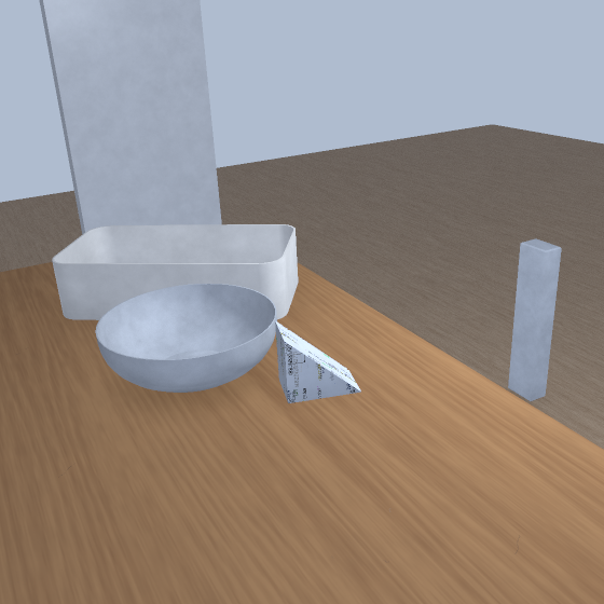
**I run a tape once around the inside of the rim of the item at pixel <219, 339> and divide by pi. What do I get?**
25cm

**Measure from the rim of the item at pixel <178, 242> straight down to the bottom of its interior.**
10cm

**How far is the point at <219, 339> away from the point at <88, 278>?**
26cm

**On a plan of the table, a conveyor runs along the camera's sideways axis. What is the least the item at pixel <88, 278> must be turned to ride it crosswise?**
82°

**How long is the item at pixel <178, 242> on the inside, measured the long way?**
39cm

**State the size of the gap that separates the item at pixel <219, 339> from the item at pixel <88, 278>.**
4cm

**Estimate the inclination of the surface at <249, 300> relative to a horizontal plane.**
83°

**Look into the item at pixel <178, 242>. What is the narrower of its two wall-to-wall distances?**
20cm

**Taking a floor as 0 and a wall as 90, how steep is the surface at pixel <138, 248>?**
90°

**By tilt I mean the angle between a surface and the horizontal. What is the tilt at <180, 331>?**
36°

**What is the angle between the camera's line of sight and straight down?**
66°

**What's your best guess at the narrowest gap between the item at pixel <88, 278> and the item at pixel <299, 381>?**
19cm

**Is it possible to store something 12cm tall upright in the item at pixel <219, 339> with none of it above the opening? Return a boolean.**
false

